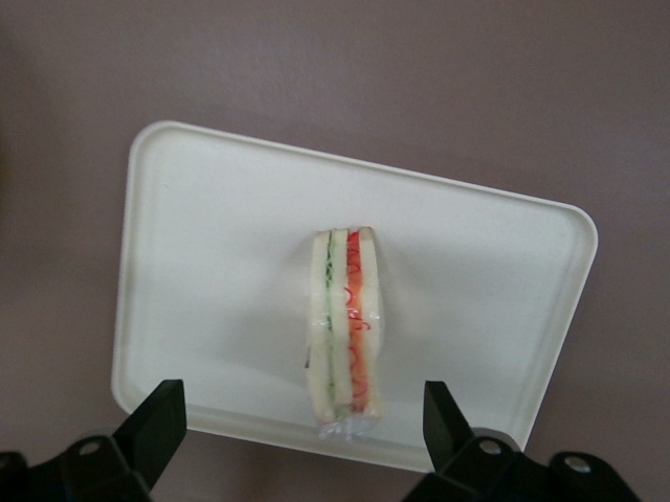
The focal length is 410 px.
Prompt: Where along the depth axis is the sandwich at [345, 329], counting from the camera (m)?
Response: The sandwich at [345, 329] sits about 0.274 m away.

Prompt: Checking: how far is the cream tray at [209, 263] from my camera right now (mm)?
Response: Its depth is about 343 mm.

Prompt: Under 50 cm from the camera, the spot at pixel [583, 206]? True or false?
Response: true

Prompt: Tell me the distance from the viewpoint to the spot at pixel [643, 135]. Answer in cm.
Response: Around 31.3 cm.

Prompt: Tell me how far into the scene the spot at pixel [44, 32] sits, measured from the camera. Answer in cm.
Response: Somewhere near 30.6 cm.

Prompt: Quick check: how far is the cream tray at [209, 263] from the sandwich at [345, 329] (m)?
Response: Roughly 0.140 m.

